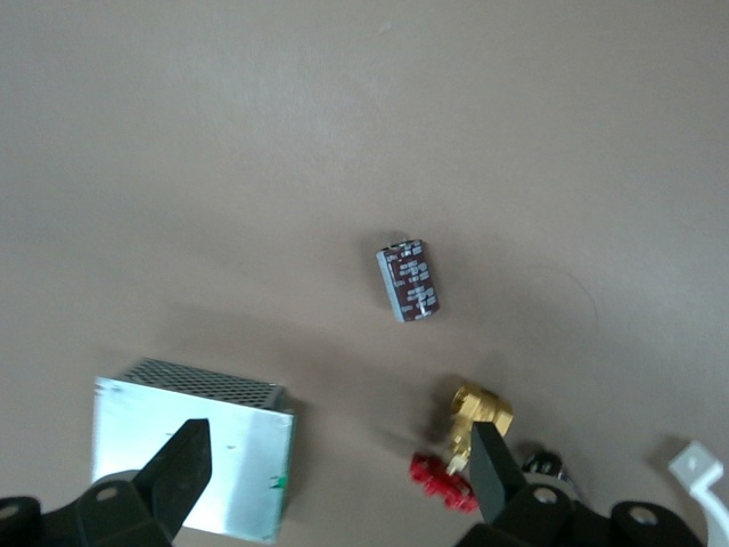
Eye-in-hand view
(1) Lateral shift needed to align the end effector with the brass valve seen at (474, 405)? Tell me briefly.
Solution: Estimate: 3.1 inches to the right.
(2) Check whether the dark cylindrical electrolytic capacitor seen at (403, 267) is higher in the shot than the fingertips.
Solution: Yes.
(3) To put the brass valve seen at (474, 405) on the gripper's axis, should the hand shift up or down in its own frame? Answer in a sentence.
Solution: In the tool frame, the vertical direction toward the brass valve seen at (474, 405) is down.
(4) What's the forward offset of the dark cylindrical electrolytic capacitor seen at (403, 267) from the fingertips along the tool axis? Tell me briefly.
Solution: About 4.3 inches along the axis.
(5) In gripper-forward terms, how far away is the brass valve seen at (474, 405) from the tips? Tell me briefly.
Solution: About 4.6 inches along the axis.
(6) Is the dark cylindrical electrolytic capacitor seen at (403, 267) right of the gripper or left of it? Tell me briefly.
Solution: Hmm, right.
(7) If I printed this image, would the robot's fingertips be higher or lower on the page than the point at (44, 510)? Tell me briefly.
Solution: The robot's fingertips are higher in the image.
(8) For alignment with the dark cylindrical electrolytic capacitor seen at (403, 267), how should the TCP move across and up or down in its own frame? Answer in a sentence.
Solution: Shift 1.2 inches to the right and 2.3 inches up.
